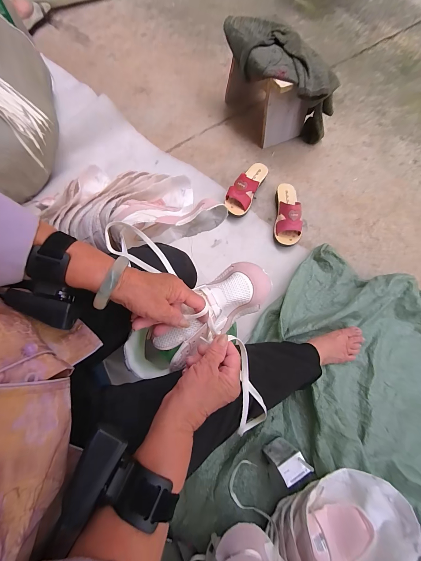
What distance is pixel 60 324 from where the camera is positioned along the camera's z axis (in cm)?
26.9

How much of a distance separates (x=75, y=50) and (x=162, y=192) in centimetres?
117.8

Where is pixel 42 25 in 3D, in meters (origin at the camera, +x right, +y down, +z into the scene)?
(-0.787, -1.197, 1.170)

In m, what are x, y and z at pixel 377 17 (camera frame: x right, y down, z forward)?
(0.837, -1.323, 1.254)

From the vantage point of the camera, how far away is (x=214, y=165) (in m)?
0.874

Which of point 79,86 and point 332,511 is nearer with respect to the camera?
point 332,511

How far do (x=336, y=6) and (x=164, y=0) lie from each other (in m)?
0.860

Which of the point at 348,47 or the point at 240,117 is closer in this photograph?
the point at 240,117

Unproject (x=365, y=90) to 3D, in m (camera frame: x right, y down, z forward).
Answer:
(0.655, -0.803, 1.054)

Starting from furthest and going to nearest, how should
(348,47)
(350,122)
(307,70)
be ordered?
(348,47), (350,122), (307,70)

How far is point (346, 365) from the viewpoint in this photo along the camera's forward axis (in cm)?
67.7

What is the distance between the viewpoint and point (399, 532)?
0.429 m

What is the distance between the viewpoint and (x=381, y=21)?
1.234 m

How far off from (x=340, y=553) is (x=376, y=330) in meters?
0.483

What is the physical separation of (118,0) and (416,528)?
2211 mm

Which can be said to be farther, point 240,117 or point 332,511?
point 240,117

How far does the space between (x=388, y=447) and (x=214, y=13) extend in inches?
71.71

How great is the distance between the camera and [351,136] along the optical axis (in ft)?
3.173

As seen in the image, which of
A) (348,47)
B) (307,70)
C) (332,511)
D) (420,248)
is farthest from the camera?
(348,47)

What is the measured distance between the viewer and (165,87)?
3.591 ft

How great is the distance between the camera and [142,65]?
45.65 inches

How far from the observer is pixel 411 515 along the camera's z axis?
0.436m

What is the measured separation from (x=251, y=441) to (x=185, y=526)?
9.33 inches
